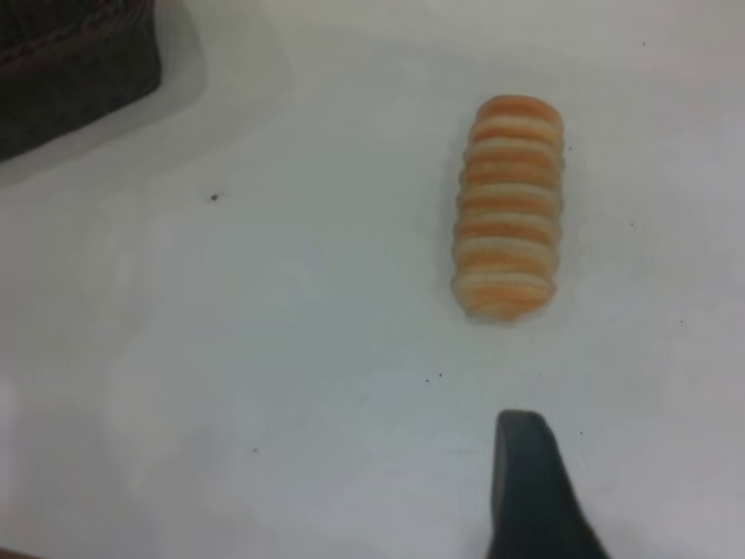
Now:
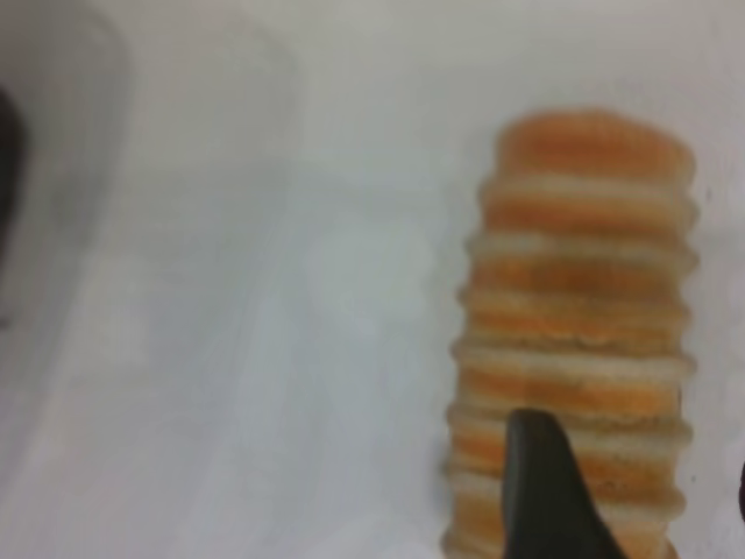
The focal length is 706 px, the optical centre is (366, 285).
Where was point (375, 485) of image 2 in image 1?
[425, 282]
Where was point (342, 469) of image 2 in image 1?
[408, 275]
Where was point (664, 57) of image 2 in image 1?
[567, 105]
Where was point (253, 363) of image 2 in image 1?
[362, 227]
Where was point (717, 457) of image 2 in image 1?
[591, 269]
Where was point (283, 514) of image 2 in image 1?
[376, 295]
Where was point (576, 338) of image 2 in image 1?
[528, 183]
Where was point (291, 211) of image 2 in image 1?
[386, 159]
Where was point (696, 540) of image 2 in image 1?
[581, 305]
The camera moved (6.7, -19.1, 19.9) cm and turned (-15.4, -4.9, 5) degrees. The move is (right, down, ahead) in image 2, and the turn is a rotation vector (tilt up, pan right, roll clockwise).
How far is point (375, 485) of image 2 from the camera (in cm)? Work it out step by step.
In image 1: (425, 282)
Lens distortion: small
Without the rotation = (425, 282) rotated by (15.4, 4.9, -5) degrees = (481, 78)
Disparity in y = 78 - 485 = -407 px
Pixels from centre = 78 - 285 = -207 px
Depth = (focal length × move down - pixels from centre × move ahead) / disparity = (706 × (-19.1) - (-207) × 19.9) / (-407) = (-13484.6 - (-4119.3)) / (-407) = -9365.3 / (-407) = 23.0 cm
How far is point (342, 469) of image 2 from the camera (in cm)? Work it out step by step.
In image 1: (408, 275)
Lens distortion: small
Without the rotation = (408, 275) rotated by (15.4, 4.9, -5) degrees = (463, 72)
Disparity in y = 72 - 469 = -397 px
Pixels from centre = 72 - 285 = -213 px
Depth = (focal length × move down - pixels from centre × move ahead) / disparity = (706 × (-19.1) - (-213) × 19.9) / (-397) = (-13484.6 - (-4238.7)) / (-397) = -9245.9 / (-397) = 23.3 cm
